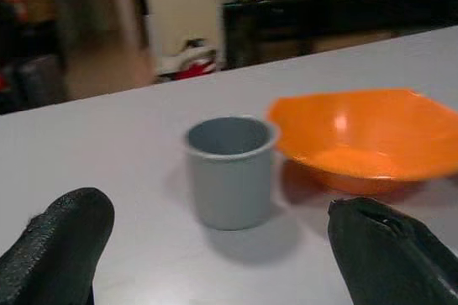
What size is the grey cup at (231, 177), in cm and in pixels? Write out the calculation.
True span ≈ 10.6 cm
Endpoints: (231, 117), (231, 229)
Span in pixels = 229 − 117 = 112 px
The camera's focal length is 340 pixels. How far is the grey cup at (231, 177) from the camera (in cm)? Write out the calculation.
Depth = focal length × true span / span in pixels = 340 × 10.6 / 112 = 32.2 cm
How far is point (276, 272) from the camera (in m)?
0.256
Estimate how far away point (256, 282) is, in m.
0.250
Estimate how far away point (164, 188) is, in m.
0.363
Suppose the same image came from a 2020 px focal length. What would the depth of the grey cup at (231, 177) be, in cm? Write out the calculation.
Depth = focal length × true span / span in pixels = 2020 × 10.6 / 112 = 191.2 cm
